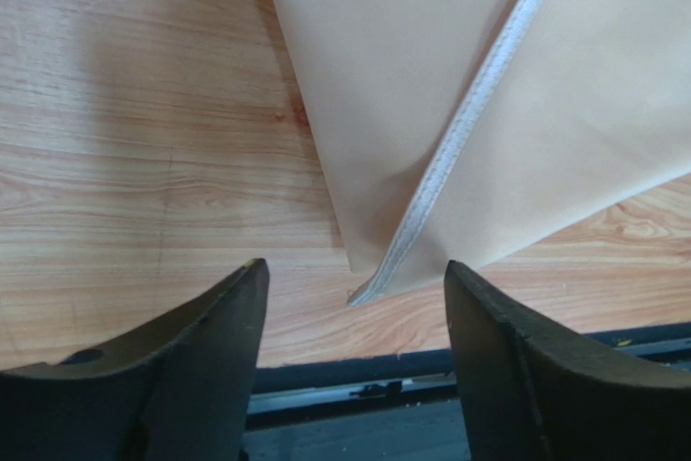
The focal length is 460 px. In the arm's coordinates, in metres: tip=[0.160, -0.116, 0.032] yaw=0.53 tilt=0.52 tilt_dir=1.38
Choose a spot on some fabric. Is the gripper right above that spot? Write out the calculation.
Fabric: at (647, 89)
Going straight down, the gripper lands at: (348, 259)
Error right in the picture ≈ 0.125 m
Error up in the picture ≈ 0.047 m
Picture right, in the arm's axes = (cos(yaw), sin(yaw)) = (cos(0.53), sin(0.53)) = (0.863, 0.506)
Picture up, in the arm's axes = (-sin(yaw), cos(yaw)) = (-0.506, 0.863)
Move = error right * picture right + error up * picture up = 0.125 * (0.863, 0.506) + 0.047 * (-0.506, 0.863) = (0.084, 0.104) m
Goal = tip + move = (0.160, -0.116) + (0.084, 0.104) = (0.244, -0.012) m
Distance to move = sqrt(0.084^2 + 0.104^2) = 0.134 m
Lined up (within 0.02 m)? 0.134 >= 0.02, so no
